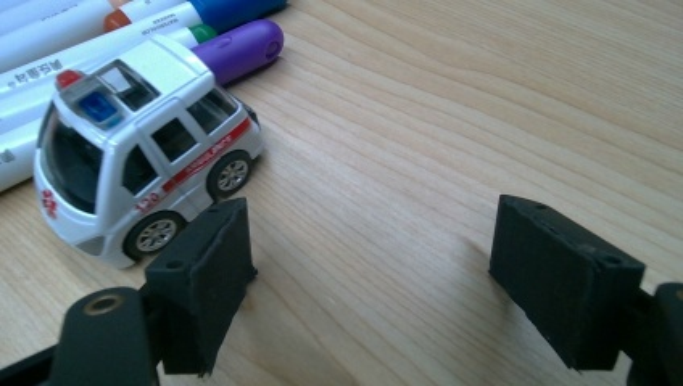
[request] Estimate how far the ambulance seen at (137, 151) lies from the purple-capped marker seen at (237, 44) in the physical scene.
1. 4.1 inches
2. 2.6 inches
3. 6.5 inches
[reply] 2.
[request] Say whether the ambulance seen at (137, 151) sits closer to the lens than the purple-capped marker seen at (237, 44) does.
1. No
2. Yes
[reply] 2.
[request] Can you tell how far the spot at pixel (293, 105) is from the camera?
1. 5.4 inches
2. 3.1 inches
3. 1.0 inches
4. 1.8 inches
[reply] 1.
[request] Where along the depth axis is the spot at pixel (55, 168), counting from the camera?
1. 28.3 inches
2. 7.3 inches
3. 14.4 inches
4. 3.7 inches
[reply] 4.
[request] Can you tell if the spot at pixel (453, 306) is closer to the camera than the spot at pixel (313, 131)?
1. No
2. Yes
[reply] 2.
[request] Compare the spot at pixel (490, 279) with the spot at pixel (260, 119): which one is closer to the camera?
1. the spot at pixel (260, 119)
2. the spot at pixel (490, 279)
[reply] 2.
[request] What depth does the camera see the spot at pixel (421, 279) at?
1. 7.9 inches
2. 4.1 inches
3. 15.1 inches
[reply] 2.
